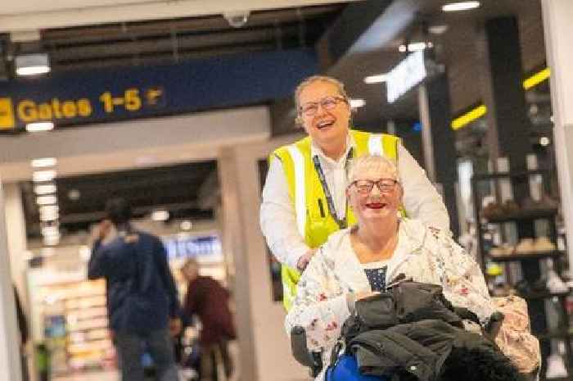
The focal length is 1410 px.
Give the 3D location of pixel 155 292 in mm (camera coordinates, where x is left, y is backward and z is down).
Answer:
(921, -9984, 716)

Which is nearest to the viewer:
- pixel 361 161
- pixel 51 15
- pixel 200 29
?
pixel 361 161

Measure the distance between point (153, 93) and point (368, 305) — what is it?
8.36 m

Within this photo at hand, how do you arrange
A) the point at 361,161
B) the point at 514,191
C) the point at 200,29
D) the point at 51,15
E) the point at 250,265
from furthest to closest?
the point at 250,265 → the point at 200,29 → the point at 514,191 → the point at 51,15 → the point at 361,161

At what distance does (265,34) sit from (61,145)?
2.33 metres

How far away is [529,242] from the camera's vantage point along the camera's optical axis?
11.2 meters

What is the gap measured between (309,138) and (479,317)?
39.8 inches

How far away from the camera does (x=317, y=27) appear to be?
13.7m

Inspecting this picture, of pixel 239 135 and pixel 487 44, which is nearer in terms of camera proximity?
pixel 487 44

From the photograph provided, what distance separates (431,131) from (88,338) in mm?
30429

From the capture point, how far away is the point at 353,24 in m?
11.7

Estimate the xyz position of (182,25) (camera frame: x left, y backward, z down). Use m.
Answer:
(0.97, -13.21, -1.54)

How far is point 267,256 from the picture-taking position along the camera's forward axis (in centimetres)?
1631

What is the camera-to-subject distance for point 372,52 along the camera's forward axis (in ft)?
40.2

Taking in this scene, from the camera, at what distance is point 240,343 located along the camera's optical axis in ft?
57.1

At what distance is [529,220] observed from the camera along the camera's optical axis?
37.3 ft

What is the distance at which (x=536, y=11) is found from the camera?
11867 mm

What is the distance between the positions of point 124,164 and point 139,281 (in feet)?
24.7

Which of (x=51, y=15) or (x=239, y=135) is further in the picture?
(x=239, y=135)

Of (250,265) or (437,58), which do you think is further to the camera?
(250,265)

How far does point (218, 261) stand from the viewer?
122 ft

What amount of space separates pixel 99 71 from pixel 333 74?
2.32 metres

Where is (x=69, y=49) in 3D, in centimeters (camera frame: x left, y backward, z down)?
(215, -1403, -140)
